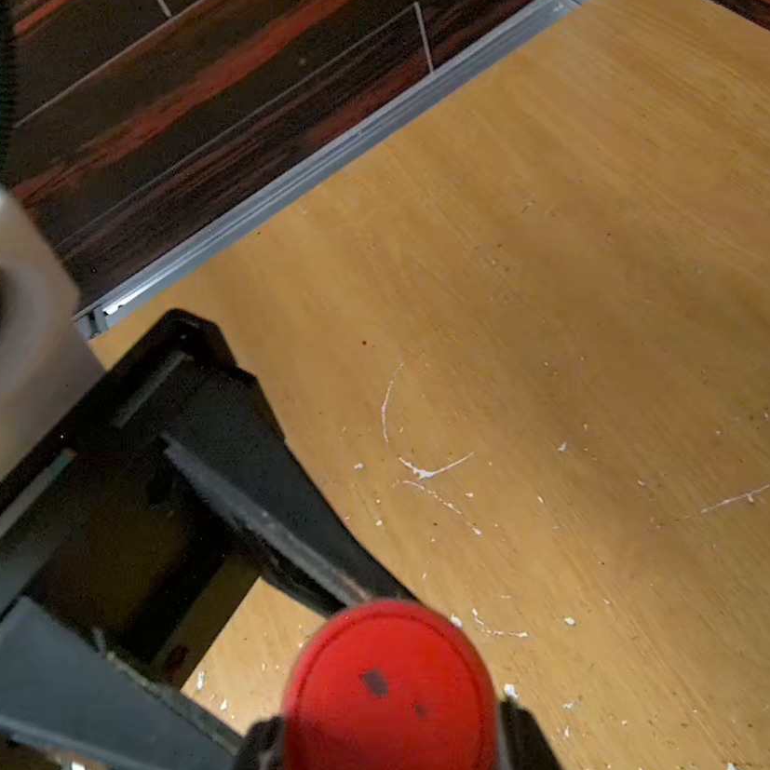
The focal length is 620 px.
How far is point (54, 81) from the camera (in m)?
0.567
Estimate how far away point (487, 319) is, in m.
0.491
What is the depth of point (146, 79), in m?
0.600
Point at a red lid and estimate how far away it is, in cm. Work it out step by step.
Location: (392, 692)
Edges: (285, 734), (494, 734)
Apparent size = 494 - 285 = 209 px
Real size: about 3.0 cm
Depth = focal length * real size / apparent size = 620 * 3.0 / 209 = 8.9 cm
